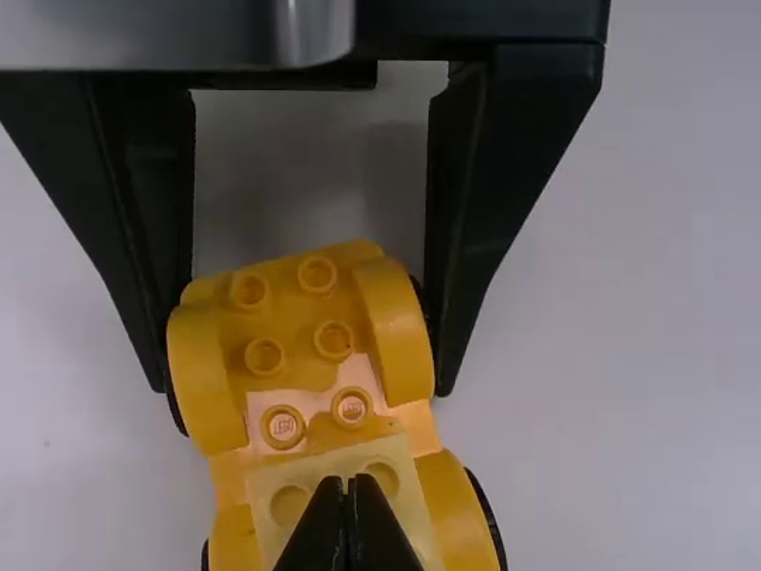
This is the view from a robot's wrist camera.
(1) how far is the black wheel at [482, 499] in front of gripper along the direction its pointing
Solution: approximately 1.6 centimetres
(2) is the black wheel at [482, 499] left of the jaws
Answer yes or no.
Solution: no
